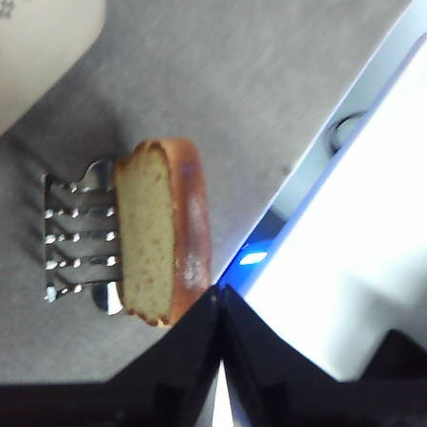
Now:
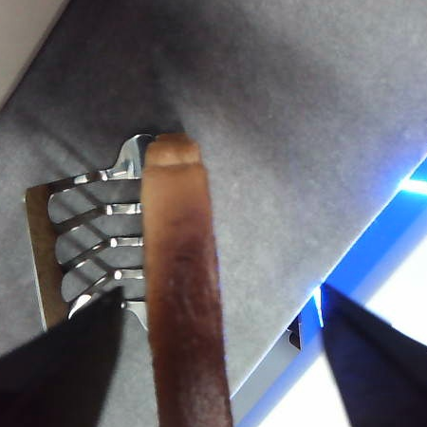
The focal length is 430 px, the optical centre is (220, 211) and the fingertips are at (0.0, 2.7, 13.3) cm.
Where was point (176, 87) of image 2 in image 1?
[131, 133]
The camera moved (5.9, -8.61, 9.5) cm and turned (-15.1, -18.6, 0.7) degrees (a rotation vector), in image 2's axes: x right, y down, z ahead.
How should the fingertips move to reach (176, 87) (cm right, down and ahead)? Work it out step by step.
Same point in image 1: (131, 133)
Lens distortion: small
Without the rotation = (131, 133) rotated by (15.1, 18.6, -0.7) degrees = (270, 9)
Shift in x = 270 − 176 = 94 px
Pixels from centre = 270 − 220 = 50 px
Depth = (focal length × move right − pixels from centre × move ahead) ÷ shift = (430 × 5.9 − 50 × 9.5) ÷ 94 = (2537 − 475) ÷ 94 = 2062 ÷ 94 = 21.9 cm
Right of the camera = (x − centre x) × depth ÷ focal length = (176 − 220) × 21.9 ÷ 430 = -2.2 cm
Down from the camera = (y − centre y) × depth ÷ focal length = (87 − 211) × 21.9 ÷ 430 = -6.3 cm
From the fingertips = (right, down, depth) − fingertips = (-2.2, -6.3, 21.9) − (0.0, 2.7, 13.3) = (-2.2, -9.0, 8.6) cm
If I closed now, would that point be between the fingertips? no
